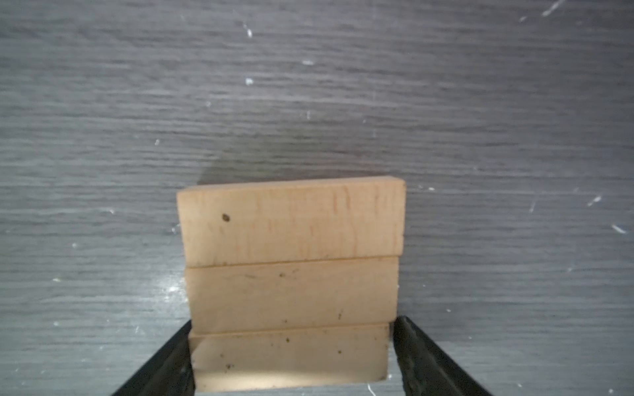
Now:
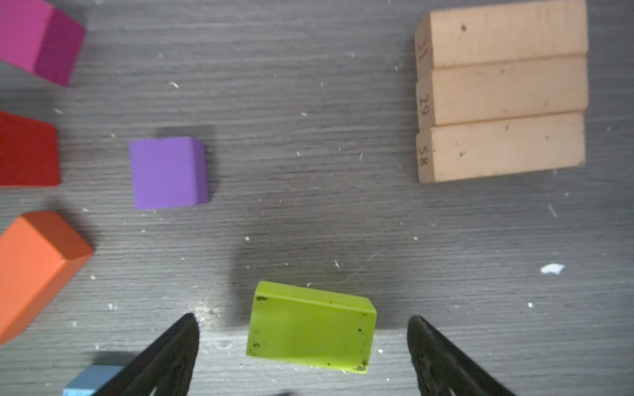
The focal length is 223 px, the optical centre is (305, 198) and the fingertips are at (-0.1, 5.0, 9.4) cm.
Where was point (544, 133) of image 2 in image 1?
[336, 347]
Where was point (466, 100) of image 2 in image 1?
[232, 307]
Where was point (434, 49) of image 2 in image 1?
[186, 243]
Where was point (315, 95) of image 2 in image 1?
[66, 257]
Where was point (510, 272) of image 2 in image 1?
out of view
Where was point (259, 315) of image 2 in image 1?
out of view
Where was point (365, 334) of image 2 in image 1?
out of view
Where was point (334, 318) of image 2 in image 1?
out of view
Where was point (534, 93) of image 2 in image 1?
[325, 301]
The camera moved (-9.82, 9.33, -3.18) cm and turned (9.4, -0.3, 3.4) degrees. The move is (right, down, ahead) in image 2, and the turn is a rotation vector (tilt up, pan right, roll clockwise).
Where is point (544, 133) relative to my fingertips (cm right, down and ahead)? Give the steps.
Match in image 1: (336, 347)
Lens distortion: small
With the camera's turn undone = (336, 347) rotated by (-9.4, 0.3, -3.4) degrees = (353, 405)
Parallax in y = 405 - 133 = 272 px
Pixels from centre = 405 - 198 = 207 px
Depth = (focal length × move down - pixels from centre × move ahead) / parallax = (223 × 9.33 - 207 × (-3.18)) / 272 = (2080.59 - (-658.26)) / 272 = 2738.85 / 272 = 10.1 cm
Right of the camera ≈ 10.9 cm
Down from the camera ≈ -2.8 cm
Offset = (right, down, depth) - fingertips = (10.9, -2.8, 10.1) - (-0.1, 5.0, 9.4) = (11.0, -7.8, 0.7) cm
Between the fingers? no
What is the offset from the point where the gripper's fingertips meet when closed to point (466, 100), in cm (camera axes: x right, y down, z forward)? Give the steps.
Match in image 1: (232, 307)
Lens distortion: small
With the camera's turn undone = (232, 307) rotated by (-9.4, 0.3, -3.4) degrees = (234, 361)
Parallax in y = 361 - 100 = 261 px
Pixels from centre = 361 - 198 = 163 px
Depth = (focal length × move down - pixels from centre × move ahead) / parallax = (223 × 9.33 - 163 × (-3.18)) / 261 = (2080.59 - (-518.34)) / 261 = 2598.93 / 261 = 10.0 cm
Right of the camera ≈ 7.3 cm
Down from the camera ≈ -4.2 cm
Offset = (right, down, depth) - fingertips = (7.3, -4.2, 10.0) - (-0.1, 5.0, 9.4) = (7.4, -9.2, 0.6) cm
Between the fingers? no
